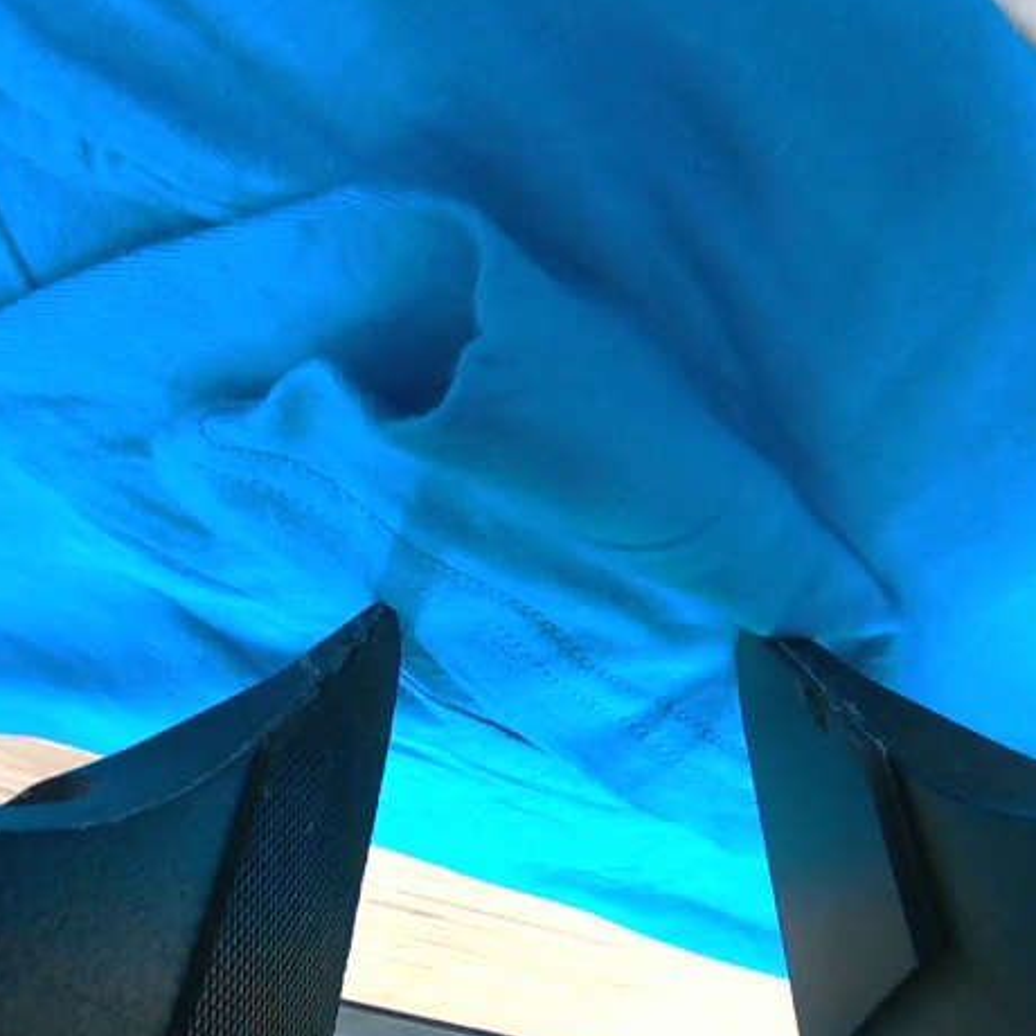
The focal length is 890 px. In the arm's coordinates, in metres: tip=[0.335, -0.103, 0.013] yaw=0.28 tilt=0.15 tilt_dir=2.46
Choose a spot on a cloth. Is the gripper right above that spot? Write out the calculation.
Cloth: at (618, 323)
Spot straight below the gripper: (577, 628)
Offset right in the image ≈ 0.005 m
Offset up in the image ≈ 0.058 m
Image right, in the arm's axes = (cos(yaw), sin(yaw)) = (cos(0.28), sin(0.28)) = (0.961, 0.276)
Image up, in the arm's axes = (-sin(yaw), cos(yaw)) = (-0.276, 0.961)
Move = offset right × image right + offset up × image up = 0.005 × (0.961, 0.276) + 0.058 × (-0.276, 0.961) = (-0.011, 0.057) m
Target = tip + move = (0.335, -0.103) + (-0.011, 0.057) = (0.324, -0.046) m
Distance to move = √((-0.011)² + 0.057²) = 0.058 m
Lined up (within 0.02 m)? 0.058 ≥ 0.02, so no
